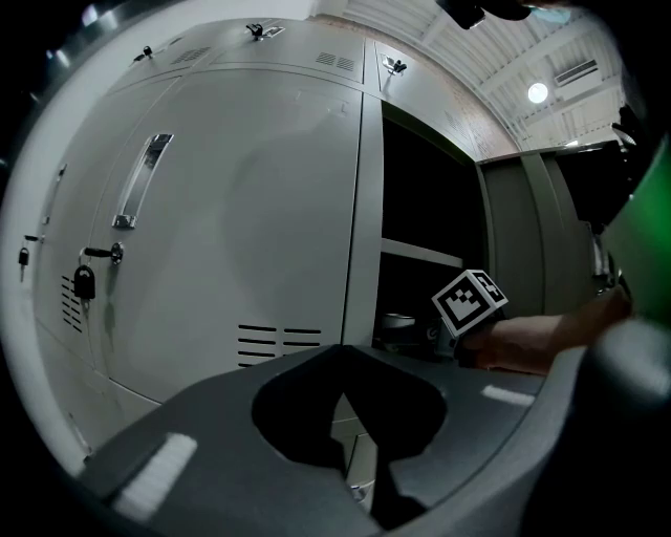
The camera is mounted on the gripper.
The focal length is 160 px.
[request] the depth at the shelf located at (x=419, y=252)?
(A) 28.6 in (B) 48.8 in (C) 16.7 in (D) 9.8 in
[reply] D
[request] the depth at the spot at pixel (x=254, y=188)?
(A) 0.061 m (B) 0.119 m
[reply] B
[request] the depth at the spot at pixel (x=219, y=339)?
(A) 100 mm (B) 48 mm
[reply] A
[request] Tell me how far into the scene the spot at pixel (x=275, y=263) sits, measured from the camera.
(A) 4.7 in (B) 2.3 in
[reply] A
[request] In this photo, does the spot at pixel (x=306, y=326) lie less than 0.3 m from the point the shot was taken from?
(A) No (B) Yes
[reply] B
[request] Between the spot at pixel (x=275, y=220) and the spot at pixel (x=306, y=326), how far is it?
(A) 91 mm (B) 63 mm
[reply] A
